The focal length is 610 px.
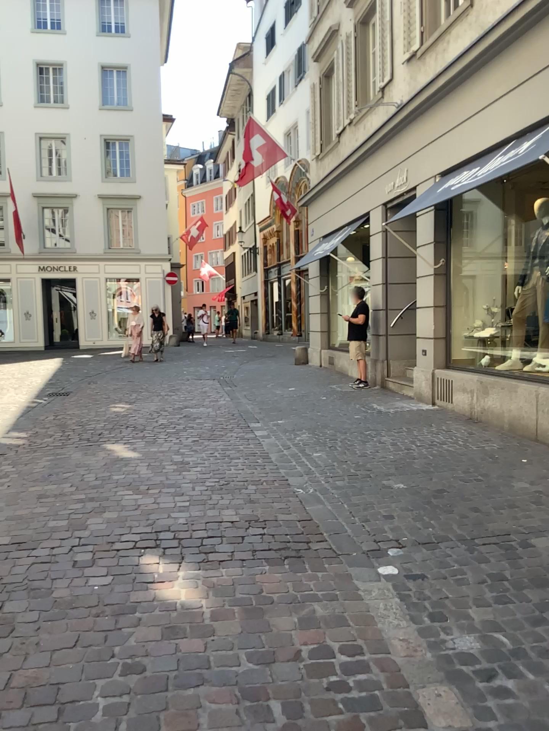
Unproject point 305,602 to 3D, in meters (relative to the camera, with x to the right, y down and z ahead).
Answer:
(0.14, 1.07, 2.72)

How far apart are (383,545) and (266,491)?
1.24 meters

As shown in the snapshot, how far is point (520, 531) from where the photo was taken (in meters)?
3.53

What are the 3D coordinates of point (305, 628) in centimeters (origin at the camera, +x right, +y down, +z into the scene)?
(12, 109, 250)

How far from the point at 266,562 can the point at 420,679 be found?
45.1 inches

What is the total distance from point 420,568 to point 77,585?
1.69 m

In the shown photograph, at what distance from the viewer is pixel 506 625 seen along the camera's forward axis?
2.53 m

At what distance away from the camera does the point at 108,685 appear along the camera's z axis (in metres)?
2.12

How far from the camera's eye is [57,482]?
14.8ft

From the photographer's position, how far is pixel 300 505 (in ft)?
13.5

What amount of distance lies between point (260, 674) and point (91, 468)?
10.1ft

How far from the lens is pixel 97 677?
7.11 feet

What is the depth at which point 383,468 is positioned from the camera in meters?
4.96

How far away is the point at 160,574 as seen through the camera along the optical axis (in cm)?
300

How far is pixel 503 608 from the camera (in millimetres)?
2672

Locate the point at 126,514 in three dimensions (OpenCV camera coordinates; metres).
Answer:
(-0.95, 0.96, 3.87)
